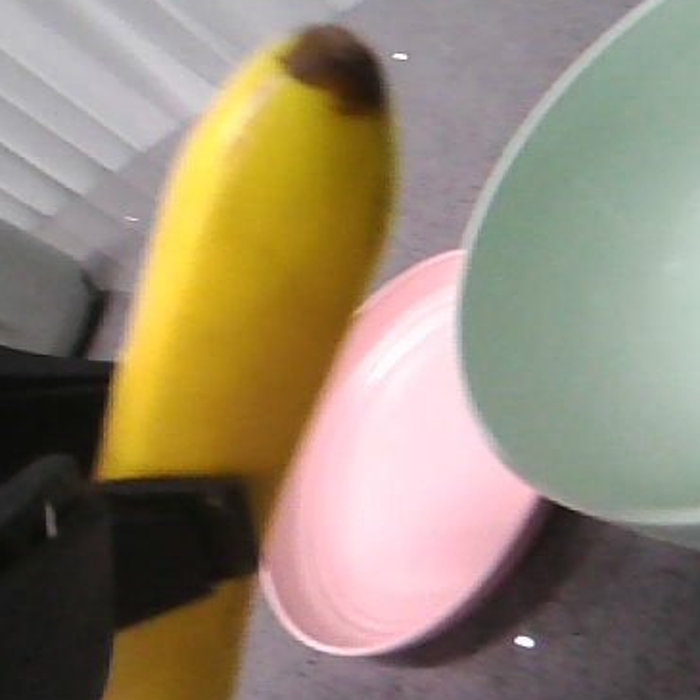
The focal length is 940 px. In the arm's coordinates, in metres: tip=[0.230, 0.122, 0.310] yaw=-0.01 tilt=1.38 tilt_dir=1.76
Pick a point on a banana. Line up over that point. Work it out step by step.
Banana: at (269, 233)
Spot straight below the gripper: right of the picture
Offset right in the picture ~ -0.012 m
Offset up in the picture ~ 0.053 m
Picture right, in the arm's axes = (cos(yaw), sin(yaw)) = (cos(-0.01), sin(-0.01)) = (1.000, -0.010)
Picture up, in the arm's axes = (-sin(yaw), cos(yaw)) = (0.010, 1.000)
Move = offset right * picture right + offset up * picture up = -0.012 * (1.000, -0.010) + 0.053 * (0.010, 1.000) = (-0.011, 0.053) m
New position = tip + move = (0.230, 0.122) + (-0.011, 0.053) = (0.219, 0.175) m
Length of the move = sqrt((-0.011)**2 + 0.053**2) = 0.054 m
Lined up already (within 0.02 m)? 0.054 >= 0.02, so no
